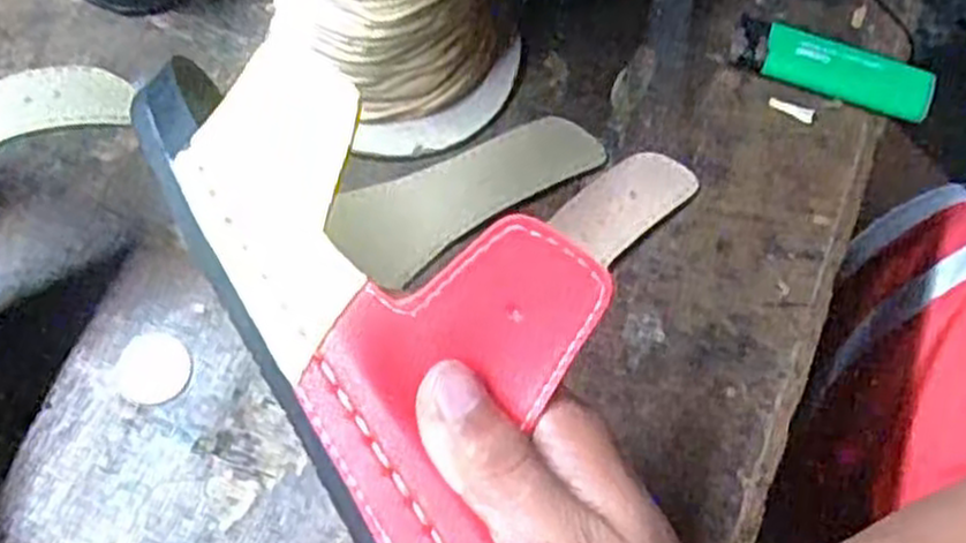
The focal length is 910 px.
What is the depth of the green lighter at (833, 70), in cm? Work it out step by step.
Endpoints: (733, 39), (932, 103)
True size ~ 8.6 cm
Size in the image = sqrt((932 - 733)**2 + (103 - 39)**2) = 209 px
Distance = focal length * true size / size in the image = 910 * 8.6 / 209 = 37.4 cm
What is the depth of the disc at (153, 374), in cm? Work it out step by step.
Endpoints: (115, 370), (192, 370)
True size ~ 2.8 cm
Size in the image = 192 - 115 = 77 px
Distance = focal length * true size / size in the image = 910 * 2.8 / 77 = 33.1 cm
